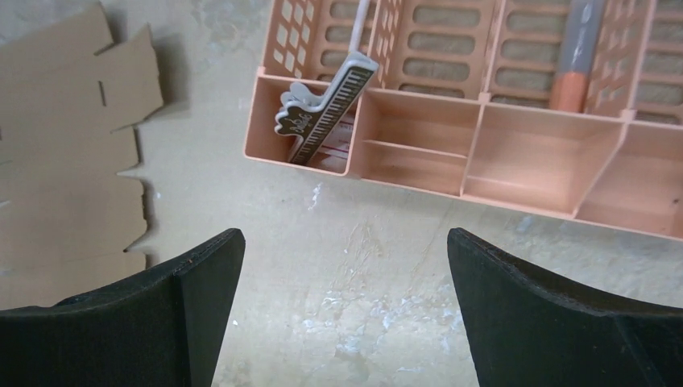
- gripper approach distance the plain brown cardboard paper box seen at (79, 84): 29 centimeters.
